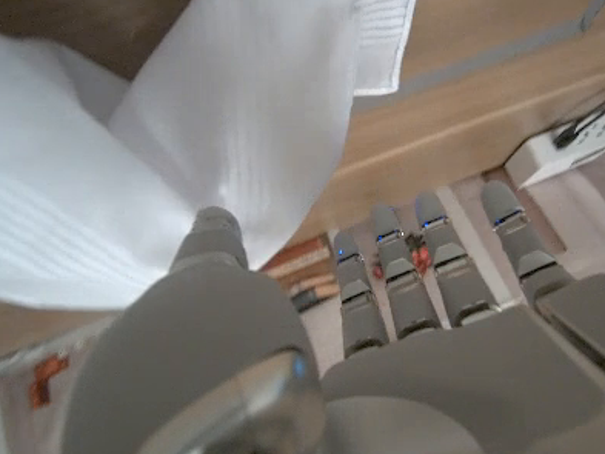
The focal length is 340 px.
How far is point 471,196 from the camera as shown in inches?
19.34

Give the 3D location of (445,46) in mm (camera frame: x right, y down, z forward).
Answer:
(99, -114, 230)

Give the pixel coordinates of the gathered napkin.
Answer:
(93,159)

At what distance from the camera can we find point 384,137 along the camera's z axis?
308 millimetres

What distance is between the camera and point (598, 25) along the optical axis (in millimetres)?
268

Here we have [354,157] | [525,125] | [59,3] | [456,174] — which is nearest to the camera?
[59,3]

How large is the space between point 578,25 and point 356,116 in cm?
19.5

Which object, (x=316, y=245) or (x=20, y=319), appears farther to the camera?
(x=316, y=245)

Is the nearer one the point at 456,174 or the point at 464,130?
the point at 464,130

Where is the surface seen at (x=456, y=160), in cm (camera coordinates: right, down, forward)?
(19.9, -7.8, 42.1)

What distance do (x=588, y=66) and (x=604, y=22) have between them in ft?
0.24

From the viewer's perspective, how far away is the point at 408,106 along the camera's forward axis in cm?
27.9

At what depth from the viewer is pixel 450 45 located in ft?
0.76

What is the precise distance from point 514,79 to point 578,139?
22.1 cm

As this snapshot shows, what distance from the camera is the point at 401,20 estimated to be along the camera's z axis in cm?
18.4

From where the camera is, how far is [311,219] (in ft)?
1.36

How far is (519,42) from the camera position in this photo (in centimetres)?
25.3

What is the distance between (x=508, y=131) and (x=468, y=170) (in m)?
0.08
